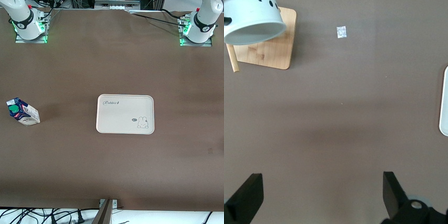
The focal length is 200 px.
Moving straight along its axis, the tool tip reaches the level of the cup at pixel (246,8) after 4.9 in.
To be in line with the cup at pixel (246,8), the fingertips should slide 4.4 in left.
